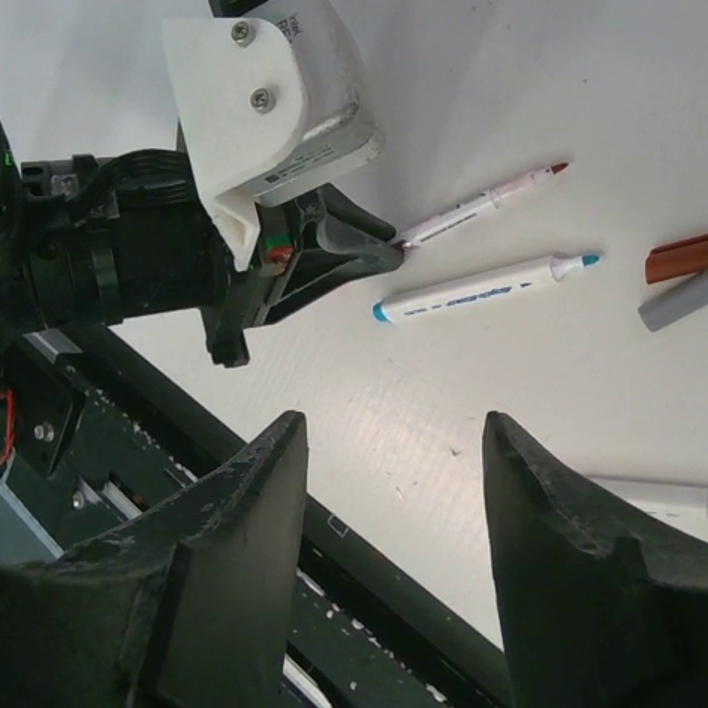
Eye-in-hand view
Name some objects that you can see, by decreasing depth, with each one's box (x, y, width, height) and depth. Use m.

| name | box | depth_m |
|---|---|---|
| red marker | [392, 162, 177, 86] | 0.303 |
| blue marker | [373, 254, 227, 69] | 0.291 |

